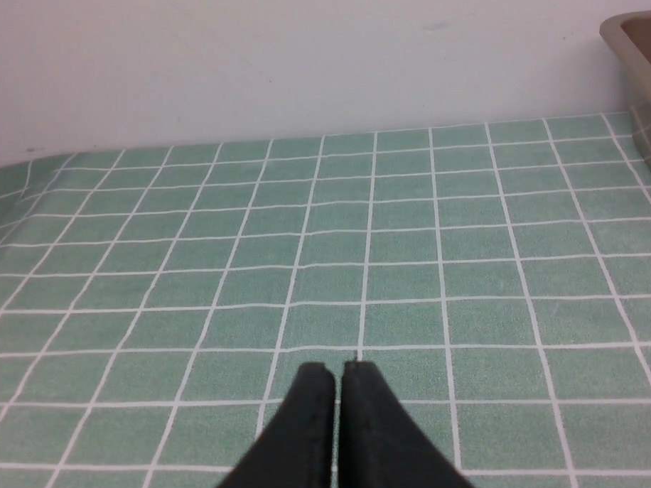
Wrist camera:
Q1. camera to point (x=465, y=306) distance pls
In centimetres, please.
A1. 37.3

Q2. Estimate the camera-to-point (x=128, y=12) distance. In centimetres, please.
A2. 52.9

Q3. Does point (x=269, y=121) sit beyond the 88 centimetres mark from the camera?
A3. Nope.

